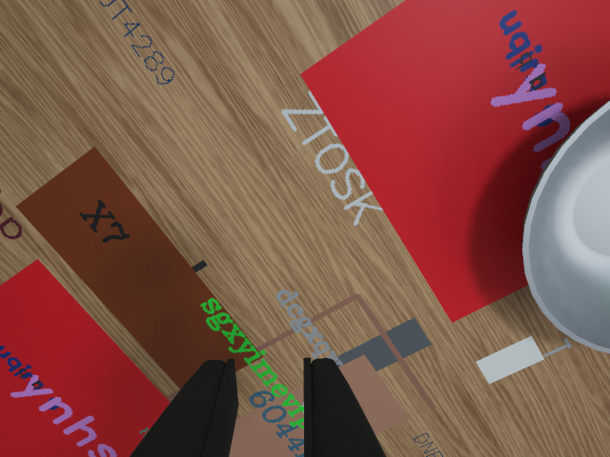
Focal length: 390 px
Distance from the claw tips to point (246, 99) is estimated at 6.5 inches.
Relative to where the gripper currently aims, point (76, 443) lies 6.8 inches to the left and 7.7 inches down.
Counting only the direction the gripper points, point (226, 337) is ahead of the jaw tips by 5.6 inches.
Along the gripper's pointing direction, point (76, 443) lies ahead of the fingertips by 5.8 inches.
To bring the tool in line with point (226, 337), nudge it left.
